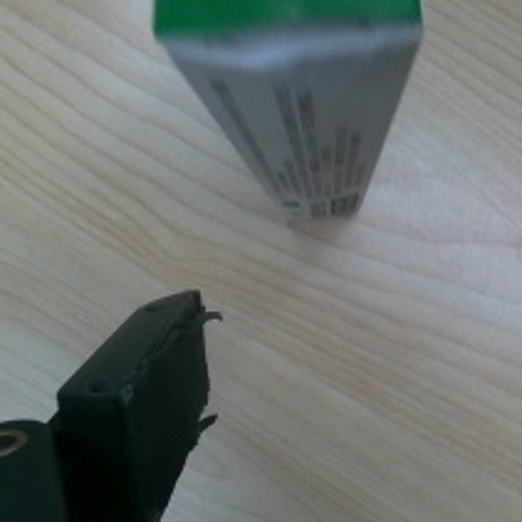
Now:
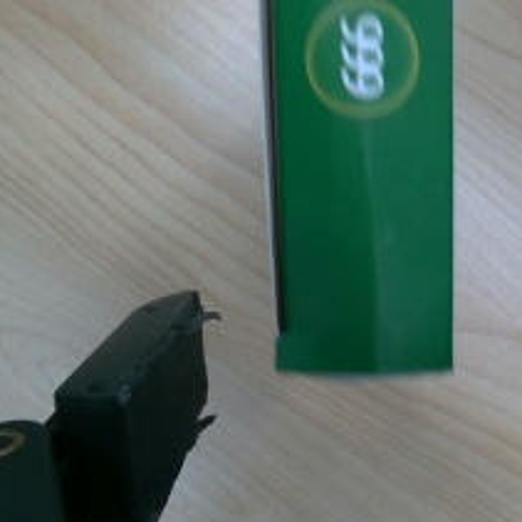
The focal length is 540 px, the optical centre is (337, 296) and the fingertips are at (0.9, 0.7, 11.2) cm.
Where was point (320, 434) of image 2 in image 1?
[307, 375]
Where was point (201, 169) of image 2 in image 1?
[147, 84]
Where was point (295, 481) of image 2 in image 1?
[282, 432]
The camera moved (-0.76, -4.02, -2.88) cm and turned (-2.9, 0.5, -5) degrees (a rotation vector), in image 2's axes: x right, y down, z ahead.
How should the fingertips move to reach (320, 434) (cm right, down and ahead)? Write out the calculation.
Match in image 1: (307, 375)
Lens distortion: small
Without the rotation = (307, 375) rotated by (2.9, -0.5, 5) degrees = (297, 344)
Shift in y = 344 − 434 = -90 px
Pixels from centre = 344 − 296 = 48 px
Depth = (focal length × move down − pixels from centre × move ahead) ÷ shift = (540 × (-4.02) − 48 × (-2.88)) ÷ (-90) = (-2170.8 − (-138.24)) ÷ (-90) = -2032.56 ÷ (-90) = 22.6 cm
Right of the camera = (x − centre x) × depth ÷ focal length = (320 − 337) × 22.6 ÷ 540 = -0.7 cm
Down from the camera = (y − centre y) × depth ÷ focal length = (434 − 296) × 22.6 ÷ 540 = 5.8 cm
Offset = (right, down, depth) − fingertips = (-0.7, 5.8, 22.6) − (0.9, 0.7, 11.2) = (-1.6, 5.1, 11.4) cm
Would the fingertips close on that exact spot? no
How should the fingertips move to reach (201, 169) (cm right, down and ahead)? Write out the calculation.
Match in image 1: (147, 84)
Lens distortion: small
Without the rotation = (147, 84) rotated by (2.9, -0.5, 5) degrees = (158, 35)
Shift in y = 35 − 169 = -134 px
Pixels from centre = 35 − 296 = -261 px
Depth = (focal length × move down − pixels from centre × move ahead) ÷ shift = (540 × (-4.02) − (-261) × (-2.88)) ÷ (-134) = (-2170.8 − 751.68) ÷ (-134) = -2922.48 ÷ (-134) = 21.8 cm
Right of the camera = (x − centre x) × depth ÷ focal length = (201 − 337) × 21.8 ÷ 540 = -5.5 cm
Down from the camera = (y − centre y) × depth ÷ focal length = (169 − 296) × 21.8 ÷ 540 = -5.1 cm
Offset = (right, down, depth) − fingertips = (-5.5, -5.1, 21.8) − (0.9, 0.7, 11.2) = (-6.4, -5.8, 10.6) cm
Would the fingertips close on that exact spot? no
